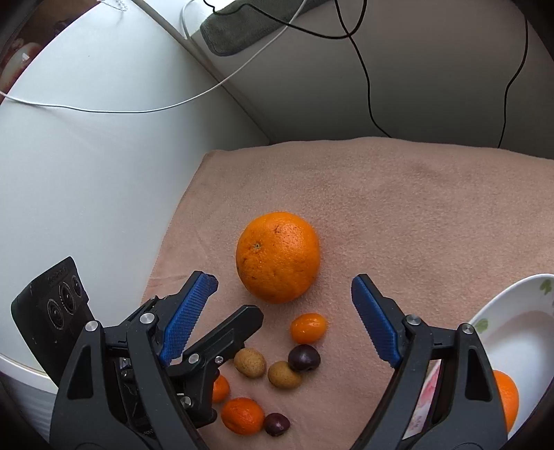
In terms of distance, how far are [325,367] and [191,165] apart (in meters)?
0.36

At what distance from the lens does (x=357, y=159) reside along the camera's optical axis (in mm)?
203

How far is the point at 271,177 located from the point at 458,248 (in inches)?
8.50

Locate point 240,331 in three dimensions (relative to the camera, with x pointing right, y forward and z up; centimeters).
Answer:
(-2.3, 11.2, -6.7)

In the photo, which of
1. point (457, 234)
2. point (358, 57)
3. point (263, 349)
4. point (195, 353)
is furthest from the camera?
point (358, 57)

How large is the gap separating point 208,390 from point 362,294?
93 millimetres

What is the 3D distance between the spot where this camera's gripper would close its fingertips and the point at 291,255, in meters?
0.03

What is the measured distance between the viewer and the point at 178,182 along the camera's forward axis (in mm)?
334

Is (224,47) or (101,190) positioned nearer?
(101,190)

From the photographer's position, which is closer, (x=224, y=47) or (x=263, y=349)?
(x=263, y=349)

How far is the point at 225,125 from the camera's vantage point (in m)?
0.40

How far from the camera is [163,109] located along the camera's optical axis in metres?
0.26

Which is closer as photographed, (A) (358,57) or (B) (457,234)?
(B) (457,234)

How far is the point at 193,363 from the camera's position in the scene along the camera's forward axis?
0.09 metres

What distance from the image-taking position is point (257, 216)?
0.24m

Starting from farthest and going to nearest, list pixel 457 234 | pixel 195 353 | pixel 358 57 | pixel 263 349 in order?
1. pixel 358 57
2. pixel 263 349
3. pixel 457 234
4. pixel 195 353

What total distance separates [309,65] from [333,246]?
27.1 centimetres

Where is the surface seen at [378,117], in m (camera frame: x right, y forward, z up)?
(0.169, 0.302, 0.170)

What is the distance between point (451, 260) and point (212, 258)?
0.25 meters

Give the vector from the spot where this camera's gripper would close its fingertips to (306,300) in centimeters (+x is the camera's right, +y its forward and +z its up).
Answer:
(2.4, 4.6, -3.5)

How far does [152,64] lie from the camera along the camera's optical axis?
0.24 metres

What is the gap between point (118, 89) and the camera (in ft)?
0.68

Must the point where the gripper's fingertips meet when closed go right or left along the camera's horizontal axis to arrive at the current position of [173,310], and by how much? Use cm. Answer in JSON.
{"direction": "left", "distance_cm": 4.5}

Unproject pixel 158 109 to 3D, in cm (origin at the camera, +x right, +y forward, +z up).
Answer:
(-18.3, 25.7, 16.7)

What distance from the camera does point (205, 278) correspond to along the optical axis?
108mm

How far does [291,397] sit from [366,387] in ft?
0.22

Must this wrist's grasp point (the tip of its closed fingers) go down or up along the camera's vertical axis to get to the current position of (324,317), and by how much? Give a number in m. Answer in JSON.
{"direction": "down", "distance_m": 0.046}
